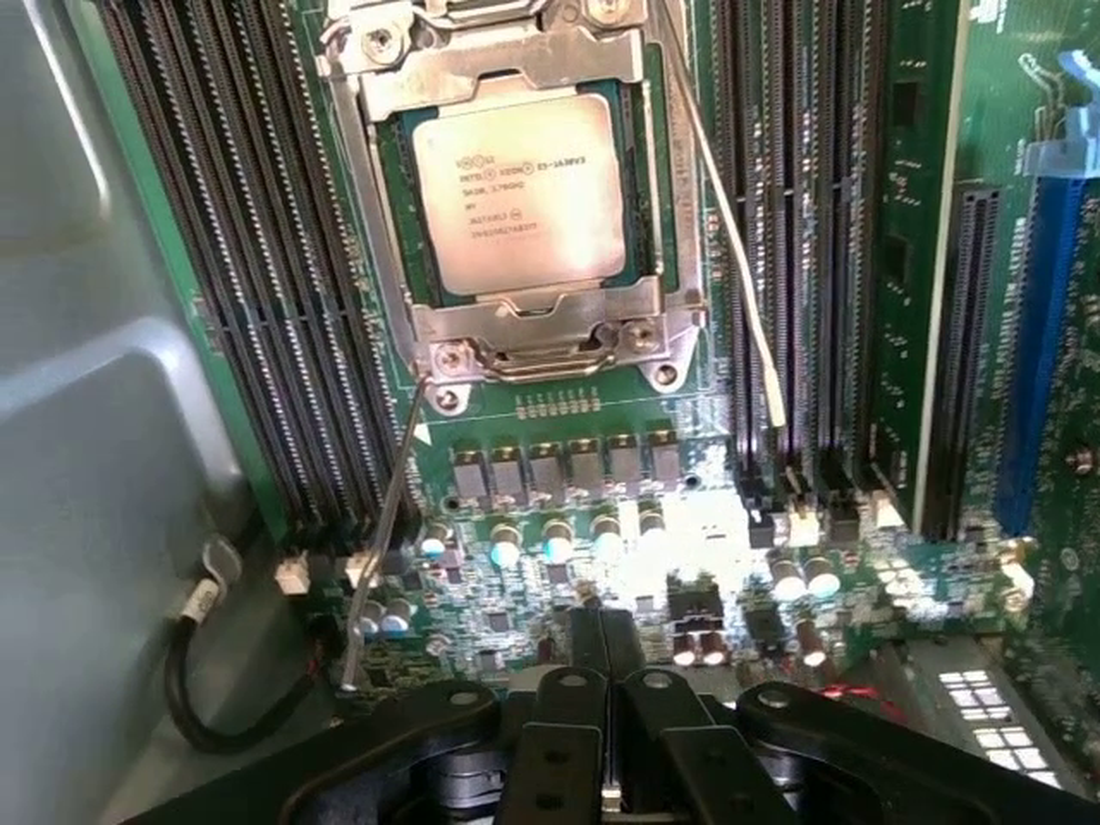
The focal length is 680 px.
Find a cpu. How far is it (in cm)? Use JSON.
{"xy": [521, 184], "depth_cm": 14.6}
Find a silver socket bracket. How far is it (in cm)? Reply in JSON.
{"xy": [518, 336], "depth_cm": 16.2}
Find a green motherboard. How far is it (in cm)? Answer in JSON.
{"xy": [568, 516], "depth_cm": 19.2}
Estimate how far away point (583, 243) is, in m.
0.151
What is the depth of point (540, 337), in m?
0.162
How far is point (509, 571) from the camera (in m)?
0.202
